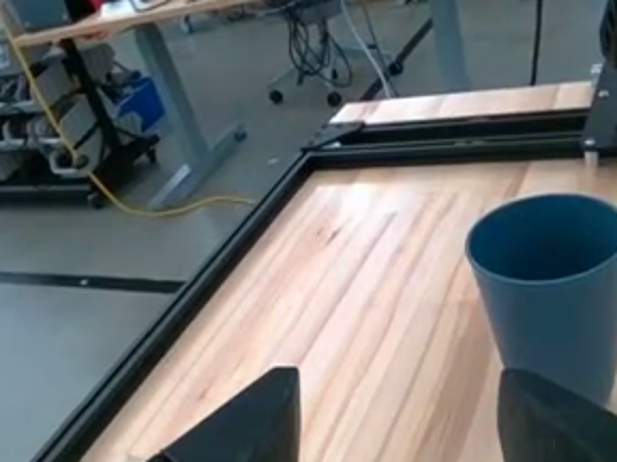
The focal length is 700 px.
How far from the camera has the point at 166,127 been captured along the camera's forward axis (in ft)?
12.324

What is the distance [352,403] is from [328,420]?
0.070ft

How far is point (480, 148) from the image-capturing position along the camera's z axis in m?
0.740

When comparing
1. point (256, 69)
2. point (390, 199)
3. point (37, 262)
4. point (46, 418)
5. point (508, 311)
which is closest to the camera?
point (508, 311)

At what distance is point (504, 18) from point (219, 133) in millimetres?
1680

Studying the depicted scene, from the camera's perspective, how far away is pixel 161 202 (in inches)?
125.44

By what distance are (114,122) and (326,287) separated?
3.048 m

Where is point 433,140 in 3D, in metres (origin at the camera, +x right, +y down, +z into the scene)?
(0.142, -0.102, 0.789)

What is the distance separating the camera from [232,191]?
3105 millimetres

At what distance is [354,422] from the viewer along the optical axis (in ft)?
1.551

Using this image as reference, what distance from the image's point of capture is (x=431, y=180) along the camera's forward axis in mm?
741

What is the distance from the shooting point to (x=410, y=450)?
0.437 meters

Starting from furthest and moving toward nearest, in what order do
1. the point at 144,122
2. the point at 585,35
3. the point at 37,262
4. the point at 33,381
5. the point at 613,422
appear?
the point at 144,122 > the point at 585,35 > the point at 37,262 > the point at 33,381 > the point at 613,422

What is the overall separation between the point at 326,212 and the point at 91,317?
196.8 cm

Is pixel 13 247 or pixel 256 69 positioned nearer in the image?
pixel 13 247

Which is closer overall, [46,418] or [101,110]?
[46,418]

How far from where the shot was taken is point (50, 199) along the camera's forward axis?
356.7 centimetres

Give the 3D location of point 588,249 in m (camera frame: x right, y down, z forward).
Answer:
(0.165, 0.011, 0.401)

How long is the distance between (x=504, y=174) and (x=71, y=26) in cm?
236.0

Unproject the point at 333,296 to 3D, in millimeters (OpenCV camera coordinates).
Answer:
(22, 58, 611)

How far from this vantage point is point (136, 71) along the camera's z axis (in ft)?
11.985

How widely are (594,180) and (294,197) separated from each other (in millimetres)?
322

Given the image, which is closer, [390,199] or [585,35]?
[390,199]
